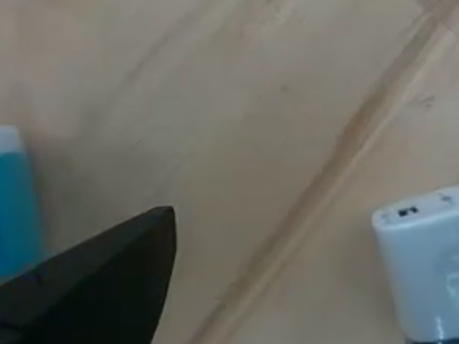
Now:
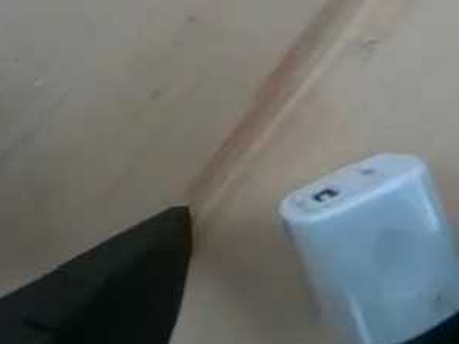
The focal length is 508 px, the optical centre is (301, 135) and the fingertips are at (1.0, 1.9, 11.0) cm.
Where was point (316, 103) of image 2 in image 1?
[384, 151]
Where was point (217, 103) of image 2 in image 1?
[306, 151]
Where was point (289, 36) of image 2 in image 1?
[358, 97]
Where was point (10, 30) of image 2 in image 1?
[149, 105]
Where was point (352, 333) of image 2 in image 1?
[415, 324]
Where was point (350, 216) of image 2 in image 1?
[425, 229]
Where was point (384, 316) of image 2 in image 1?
[445, 314]
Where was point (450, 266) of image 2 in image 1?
out of view
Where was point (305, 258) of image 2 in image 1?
[386, 261]
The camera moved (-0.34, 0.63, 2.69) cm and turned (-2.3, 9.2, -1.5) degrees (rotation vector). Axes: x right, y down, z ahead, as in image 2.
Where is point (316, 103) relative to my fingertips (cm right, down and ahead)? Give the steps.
Match in image 1: (384, 151)
Lens distortion: small
With the camera's turn undone = (384, 151) rotated by (2.3, -9.2, 1.5) degrees = (302, 132)
Shift in y = 132 - 103 = 29 px
Pixels from centre = 132 - 135 = -3 px
Depth = (focal length * move down - pixels from centre * move ahead) / shift = (508 * 0.63 - (-3) * 2.69) / 29 = (320.04 - (-8.07)) / 29 = 328.11 / 29 = 11.3 cm
Right of the camera = (x - centre x) * depth / focal length = (316 - 301) * 11.3 / 508 = 0.3 cm
Down from the camera = (y - centre y) * depth / focal length = (103 - 135) * 11.3 / 508 = -0.7 cm
From the fingertips = (right, down, depth) - fingertips = (0.3, -0.7, 11.3) - (1.0, 1.9, 11.0) = (-0.7, -2.6, 0.3) cm
Is that point where the fingertips would close? no
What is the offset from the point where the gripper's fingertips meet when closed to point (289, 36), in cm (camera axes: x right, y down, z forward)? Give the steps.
Match in image 1: (358, 97)
Lens distortion: small
With the camera's turn undone = (358, 97) rotated by (2.3, -9.2, 1.5) degrees = (277, 77)
Shift in y = 77 - 36 = 41 px
Pixels from centre = 77 - 135 = -58 px
Depth = (focal length * move down - pixels from centre * move ahead) / shift = (508 * 0.63 - (-58) * 2.69) / 41 = (320.04 - (-156.02)) / 41 = 476.06 / 41 = 11.6 cm
Right of the camera = (x - centre x) * depth / focal length = (289 - 301) * 11.6 / 508 = -0.3 cm
Down from the camera = (y - centre y) * depth / focal length = (36 - 135) * 11.6 / 508 = -2.3 cm
From the fingertips = (right, down, depth) - fingertips = (-0.3, -2.3, 11.6) - (1.0, 1.9, 11.0) = (-1.3, -4.2, 0.6) cm
Is that point where the fingertips would close? no
